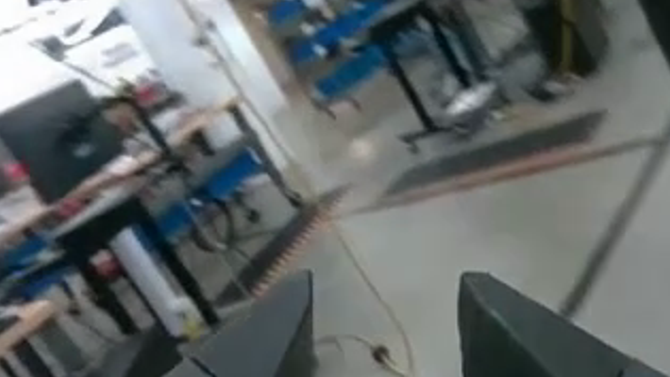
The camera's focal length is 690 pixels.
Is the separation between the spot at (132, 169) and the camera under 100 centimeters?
Nope.
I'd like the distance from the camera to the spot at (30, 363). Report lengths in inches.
105.5
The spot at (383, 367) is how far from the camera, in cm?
252.2
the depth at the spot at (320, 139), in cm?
539.6
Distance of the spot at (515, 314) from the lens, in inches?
3.5
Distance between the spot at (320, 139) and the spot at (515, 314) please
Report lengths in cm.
532.5
